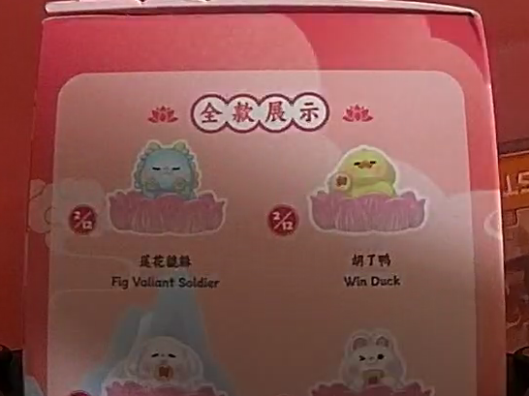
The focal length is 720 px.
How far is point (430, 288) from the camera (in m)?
0.096
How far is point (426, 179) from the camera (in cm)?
9.8
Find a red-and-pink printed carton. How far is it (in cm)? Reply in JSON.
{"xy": [267, 219], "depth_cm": 9.8}
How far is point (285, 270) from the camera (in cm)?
9.7
